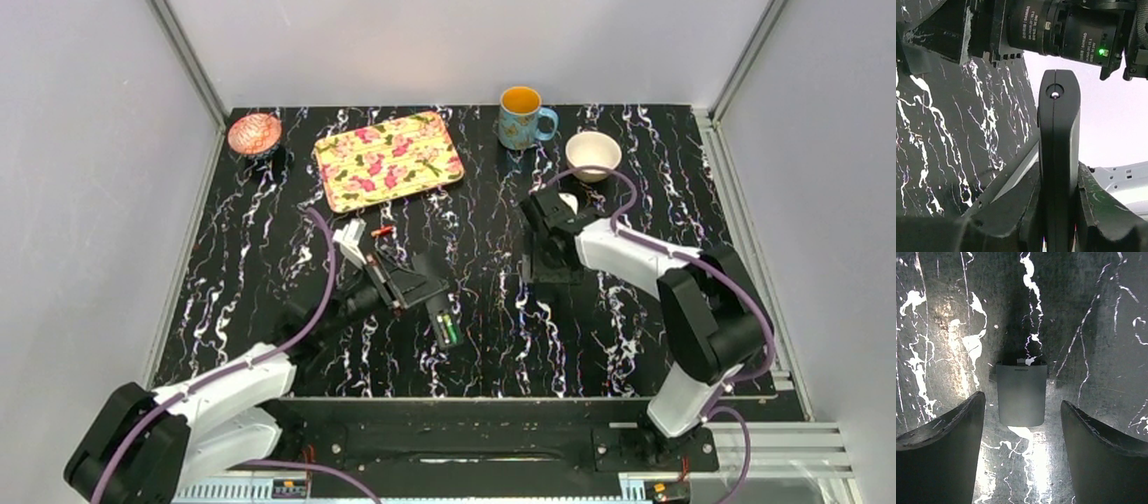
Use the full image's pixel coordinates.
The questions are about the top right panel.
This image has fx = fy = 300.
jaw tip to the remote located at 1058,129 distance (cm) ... 6.0
